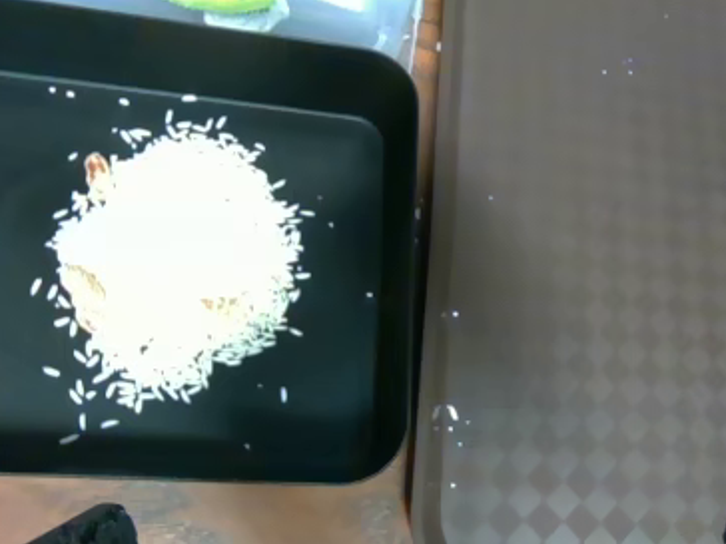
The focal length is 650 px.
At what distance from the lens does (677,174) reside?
13.18 inches

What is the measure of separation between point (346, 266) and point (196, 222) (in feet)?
0.223

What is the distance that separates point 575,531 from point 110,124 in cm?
27.6

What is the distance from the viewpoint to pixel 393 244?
0.295 meters

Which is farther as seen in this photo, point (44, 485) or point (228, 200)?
point (228, 200)

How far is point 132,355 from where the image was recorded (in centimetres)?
27.5

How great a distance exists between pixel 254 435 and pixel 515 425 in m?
0.114

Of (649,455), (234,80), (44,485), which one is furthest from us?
(234,80)

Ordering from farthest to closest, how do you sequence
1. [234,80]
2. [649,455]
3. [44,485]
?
[234,80] → [649,455] → [44,485]

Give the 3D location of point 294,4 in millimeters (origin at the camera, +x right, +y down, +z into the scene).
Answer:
(-31, -125, 316)

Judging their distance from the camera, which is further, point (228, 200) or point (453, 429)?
point (228, 200)

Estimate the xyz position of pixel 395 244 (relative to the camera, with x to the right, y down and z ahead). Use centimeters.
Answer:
(1.5, -1.2, 29.2)

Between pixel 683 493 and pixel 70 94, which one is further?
pixel 70 94

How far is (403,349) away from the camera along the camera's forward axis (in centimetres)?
26.6

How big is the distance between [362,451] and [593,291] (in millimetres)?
136

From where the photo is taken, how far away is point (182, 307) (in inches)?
11.10

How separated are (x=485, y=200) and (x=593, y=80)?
10.0 cm

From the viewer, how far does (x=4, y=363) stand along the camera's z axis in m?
0.271

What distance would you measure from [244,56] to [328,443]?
17.3 centimetres

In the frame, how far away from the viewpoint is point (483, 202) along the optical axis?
317 mm

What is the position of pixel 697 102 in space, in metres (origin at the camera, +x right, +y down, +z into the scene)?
(0.188, -0.096, 0.351)

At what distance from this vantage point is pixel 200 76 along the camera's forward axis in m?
0.307

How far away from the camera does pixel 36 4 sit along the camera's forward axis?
281 millimetres
